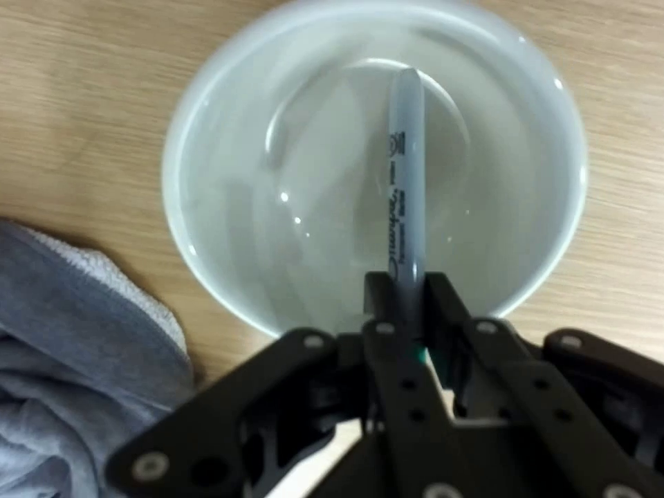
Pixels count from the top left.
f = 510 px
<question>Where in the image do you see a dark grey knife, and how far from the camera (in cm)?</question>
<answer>No dark grey knife in view</answer>
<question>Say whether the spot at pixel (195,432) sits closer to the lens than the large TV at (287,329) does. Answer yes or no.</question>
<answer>No large TV in this image</answer>
<question>What distance separates the spot at pixel (174,476) from the camera? Measure in cm. Just the number.</question>
<answer>8.0</answer>
<question>Find the green marker. Give the pixel, then the depth in cm.</question>
<answer>(407,180), 16.5 cm</answer>
<question>I'm wondering how far the spot at pixel (362,116) is from the spot at pixel (283,133). Measure in cm. Just the number.</question>
<answer>3.2</answer>
